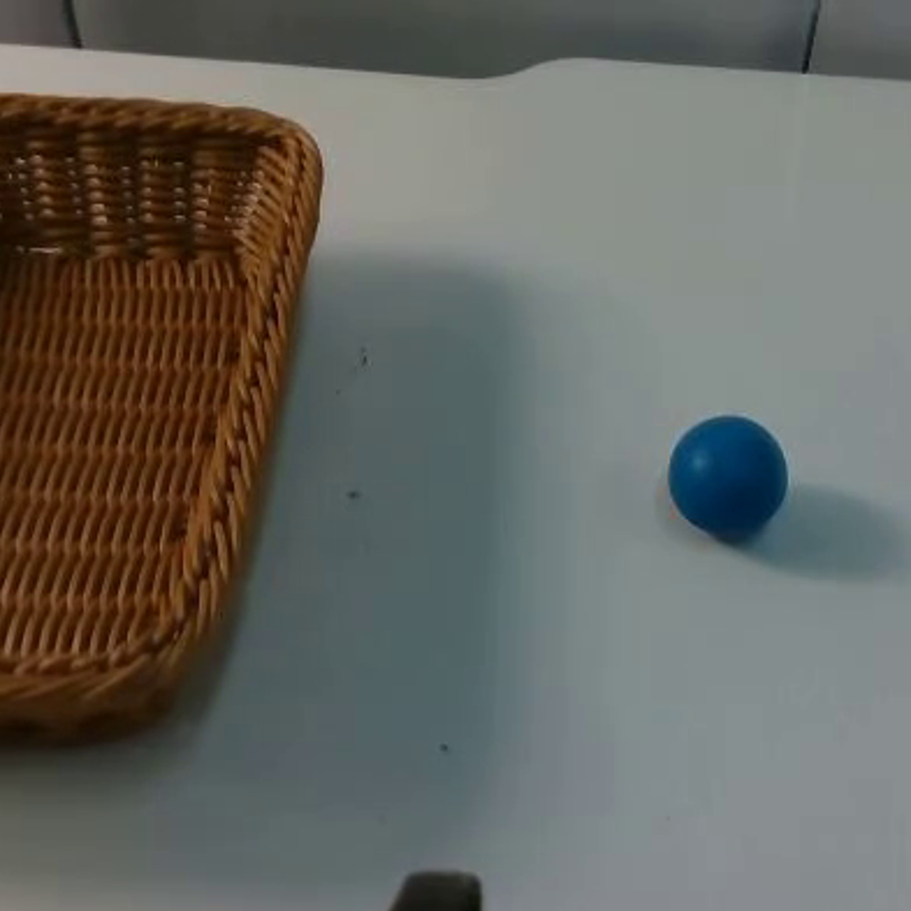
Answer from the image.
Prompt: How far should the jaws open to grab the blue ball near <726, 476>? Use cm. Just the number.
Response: 4.4

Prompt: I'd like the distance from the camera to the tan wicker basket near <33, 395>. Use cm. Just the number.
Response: 52.8

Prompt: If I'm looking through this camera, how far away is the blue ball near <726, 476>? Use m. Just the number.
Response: 0.489

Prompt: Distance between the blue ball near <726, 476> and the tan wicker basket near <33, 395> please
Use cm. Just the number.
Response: 25.8

